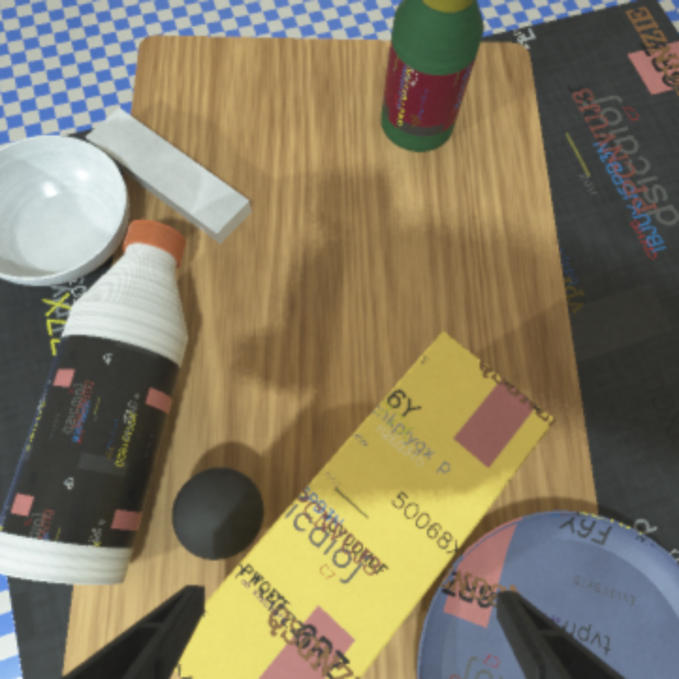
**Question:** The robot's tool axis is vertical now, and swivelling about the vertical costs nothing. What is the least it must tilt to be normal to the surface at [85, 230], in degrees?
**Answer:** 0°

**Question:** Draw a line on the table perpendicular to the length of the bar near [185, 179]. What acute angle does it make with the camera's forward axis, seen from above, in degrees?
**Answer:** 38°

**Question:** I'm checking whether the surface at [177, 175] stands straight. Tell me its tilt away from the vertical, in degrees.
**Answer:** 90°

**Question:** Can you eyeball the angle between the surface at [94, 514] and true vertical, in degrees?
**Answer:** 51°

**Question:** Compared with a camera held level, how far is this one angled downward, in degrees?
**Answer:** 70°

